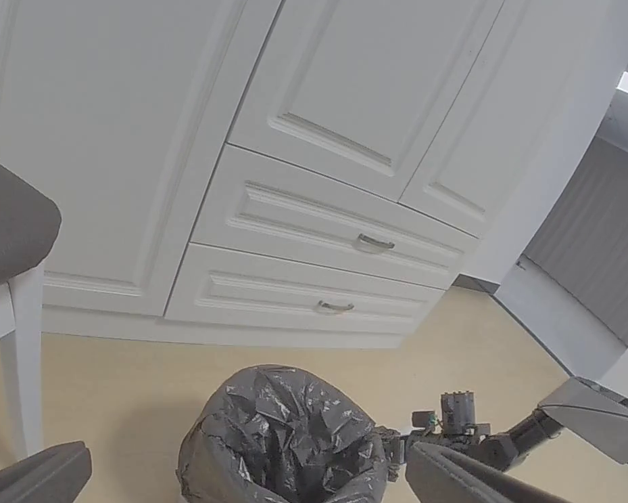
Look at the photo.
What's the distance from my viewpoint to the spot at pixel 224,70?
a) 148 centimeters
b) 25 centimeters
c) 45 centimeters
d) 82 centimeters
c) 45 centimeters
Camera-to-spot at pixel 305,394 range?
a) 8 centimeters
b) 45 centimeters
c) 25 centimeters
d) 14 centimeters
b) 45 centimeters
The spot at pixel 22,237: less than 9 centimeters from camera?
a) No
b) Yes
a) No
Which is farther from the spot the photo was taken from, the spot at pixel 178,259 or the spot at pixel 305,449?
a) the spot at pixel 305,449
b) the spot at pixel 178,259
b) the spot at pixel 178,259
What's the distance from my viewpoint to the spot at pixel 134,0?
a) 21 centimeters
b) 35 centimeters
b) 35 centimeters
